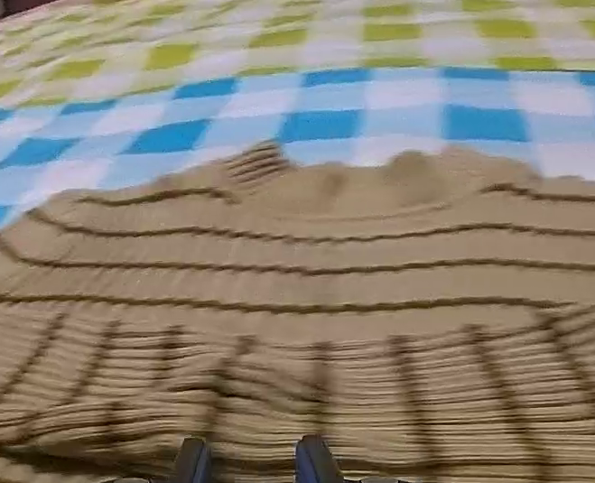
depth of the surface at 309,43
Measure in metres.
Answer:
0.622 metres
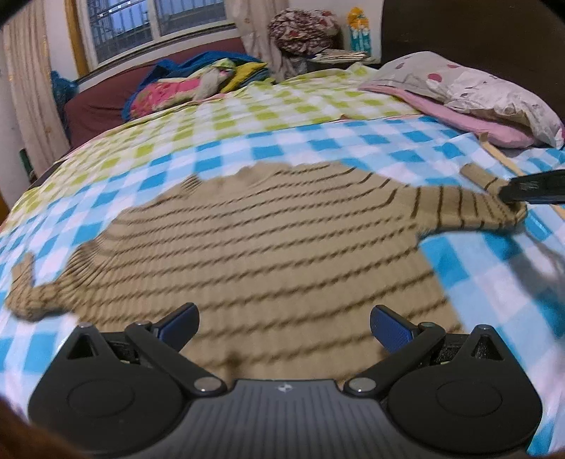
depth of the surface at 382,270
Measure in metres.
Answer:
0.211 metres
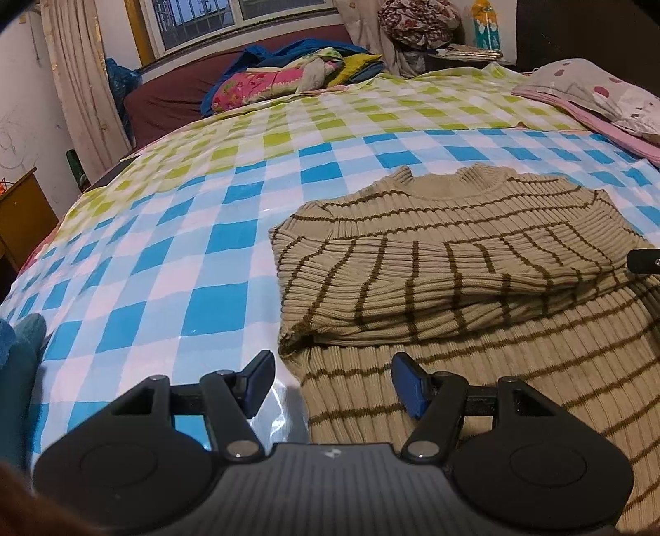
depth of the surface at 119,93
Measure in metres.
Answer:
1.412 metres
